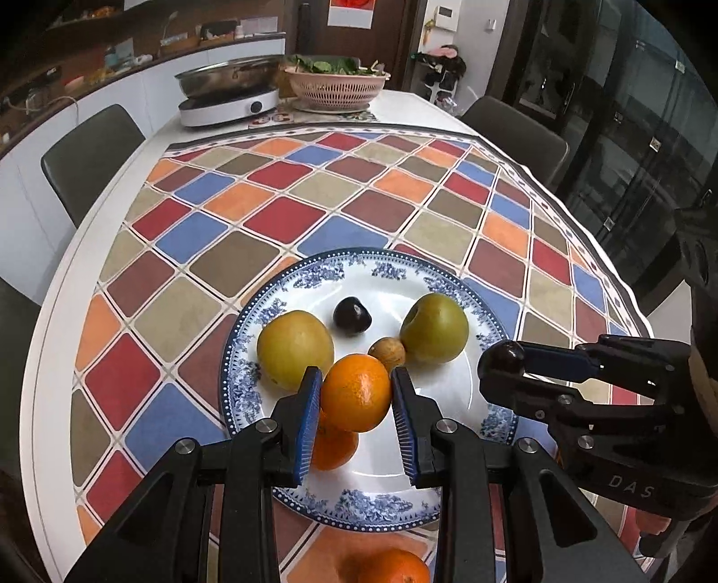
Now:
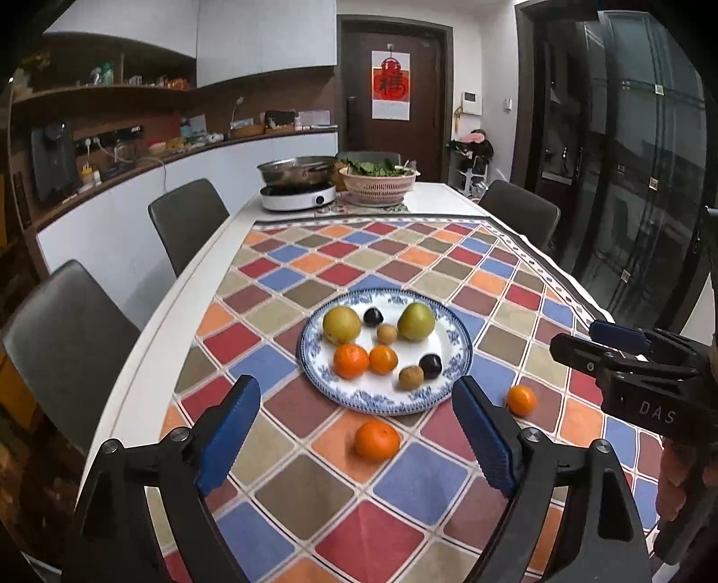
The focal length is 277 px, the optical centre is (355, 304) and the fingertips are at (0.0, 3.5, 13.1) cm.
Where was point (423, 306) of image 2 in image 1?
[444, 299]
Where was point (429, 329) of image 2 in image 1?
[461, 347]
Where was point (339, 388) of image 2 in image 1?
[310, 491]
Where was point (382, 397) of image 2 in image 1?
[390, 498]
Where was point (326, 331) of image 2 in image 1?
[267, 369]
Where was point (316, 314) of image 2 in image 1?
[247, 313]
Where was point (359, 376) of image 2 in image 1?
[347, 459]
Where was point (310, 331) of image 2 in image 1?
[238, 358]
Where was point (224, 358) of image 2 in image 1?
[115, 418]
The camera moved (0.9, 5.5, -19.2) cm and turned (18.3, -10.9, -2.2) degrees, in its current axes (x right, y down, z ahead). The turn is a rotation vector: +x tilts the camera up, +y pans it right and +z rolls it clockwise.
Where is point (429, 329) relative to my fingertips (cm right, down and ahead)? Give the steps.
Match in image 1: (461, 347)
Lens distortion: small
Corrected for the turn = (461, 347) rotated by (-18.3, 10.9, 2.2) degrees = (541, 463)
Disparity in y = 463 - 329 = 134 px
Pixels from centre = 463 - 304 = 159 px
Depth = (focal length * move down - pixels from centre * move ahead) / disparity = (277 * 5.5 - 159 * (-19.2)) / 134 = (1523.5 - (-3052.8)) / 134 = 4576.3 / 134 = 34.2 cm
Right of the camera ≈ 9.3 cm
Down from the camera ≈ 3.1 cm
Offset = (right, down, depth) - fingertips = (9.3, 3.1, 34.2) - (0.0, 3.5, 13.1) = (9.3, -0.4, 21.1) cm
Would the fingertips close on that exact spot? no
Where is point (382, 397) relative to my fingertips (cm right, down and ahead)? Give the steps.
Match in image 1: (390, 498)
Lens distortion: too large to triangulate
Estimated depth ≈ 28.0 cm
Right of the camera ≈ 2.8 cm
Down from the camera ≈ 9.7 cm
Offset = (right, down, depth) - fingertips = (2.8, 9.7, 28.0) - (0.0, 3.5, 13.1) = (2.8, 6.2, 14.9) cm
Would the fingertips close on that exact spot? no
